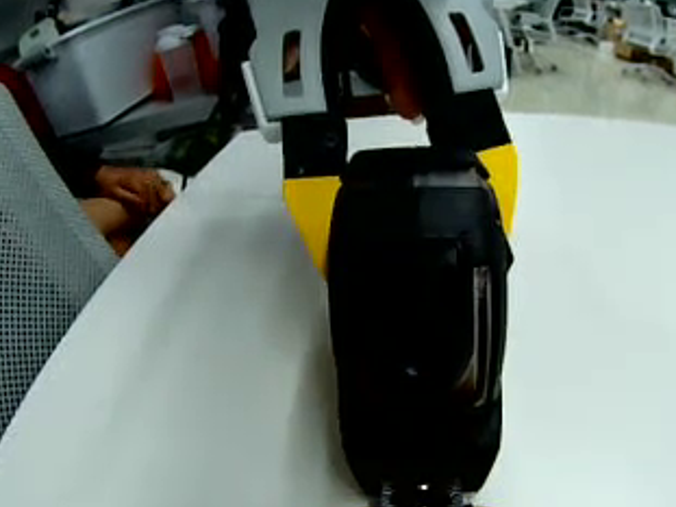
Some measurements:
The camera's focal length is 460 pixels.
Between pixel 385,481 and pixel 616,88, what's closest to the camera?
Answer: pixel 385,481
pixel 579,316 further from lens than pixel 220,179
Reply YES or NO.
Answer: NO.
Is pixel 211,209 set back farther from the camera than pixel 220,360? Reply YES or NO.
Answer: YES.
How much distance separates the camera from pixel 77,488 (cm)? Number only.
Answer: 13.9
